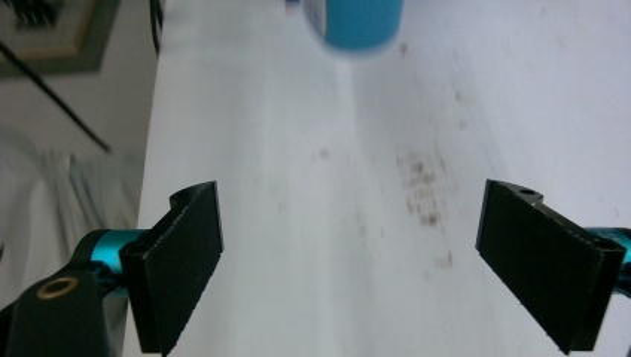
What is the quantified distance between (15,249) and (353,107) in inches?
14.10

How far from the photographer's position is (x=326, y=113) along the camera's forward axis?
303 millimetres

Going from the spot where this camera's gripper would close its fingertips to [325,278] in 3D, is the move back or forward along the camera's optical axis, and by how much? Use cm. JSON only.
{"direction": "forward", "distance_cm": 12.9}

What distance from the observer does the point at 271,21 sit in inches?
14.13

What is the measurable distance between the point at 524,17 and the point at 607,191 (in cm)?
19.6

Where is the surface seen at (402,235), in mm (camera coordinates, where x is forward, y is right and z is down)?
(251, 68, 45)

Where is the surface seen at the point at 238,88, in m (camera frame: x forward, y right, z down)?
(0.324, -0.076, -0.090)

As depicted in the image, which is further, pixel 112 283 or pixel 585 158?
pixel 585 158

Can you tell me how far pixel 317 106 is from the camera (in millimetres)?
307

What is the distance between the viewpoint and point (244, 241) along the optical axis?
0.847ft

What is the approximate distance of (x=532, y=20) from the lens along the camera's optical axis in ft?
1.089

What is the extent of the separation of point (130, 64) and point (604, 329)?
1.522 meters

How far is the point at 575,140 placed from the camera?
0.274m

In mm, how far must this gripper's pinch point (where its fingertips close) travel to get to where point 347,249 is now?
147

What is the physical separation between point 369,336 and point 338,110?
192 millimetres

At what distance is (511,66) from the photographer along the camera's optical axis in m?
0.310

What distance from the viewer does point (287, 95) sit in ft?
1.033

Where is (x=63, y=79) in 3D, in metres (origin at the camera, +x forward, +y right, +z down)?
(1.278, -1.003, -0.392)

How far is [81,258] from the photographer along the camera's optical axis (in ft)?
0.234

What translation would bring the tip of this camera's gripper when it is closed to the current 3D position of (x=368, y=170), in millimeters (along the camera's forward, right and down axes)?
(164, 37, -13)

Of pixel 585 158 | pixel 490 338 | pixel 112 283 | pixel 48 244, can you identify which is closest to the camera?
pixel 112 283

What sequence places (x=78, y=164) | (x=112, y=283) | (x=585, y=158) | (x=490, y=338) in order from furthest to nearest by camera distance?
1. (x=78, y=164)
2. (x=585, y=158)
3. (x=490, y=338)
4. (x=112, y=283)

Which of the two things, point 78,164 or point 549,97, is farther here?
point 78,164

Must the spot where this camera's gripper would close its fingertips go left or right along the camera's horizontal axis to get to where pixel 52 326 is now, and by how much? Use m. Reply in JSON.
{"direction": "left", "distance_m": 0.049}

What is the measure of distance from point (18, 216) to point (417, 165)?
1.294ft

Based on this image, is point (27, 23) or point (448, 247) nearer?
point (448, 247)

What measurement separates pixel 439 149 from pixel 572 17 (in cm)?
21.7
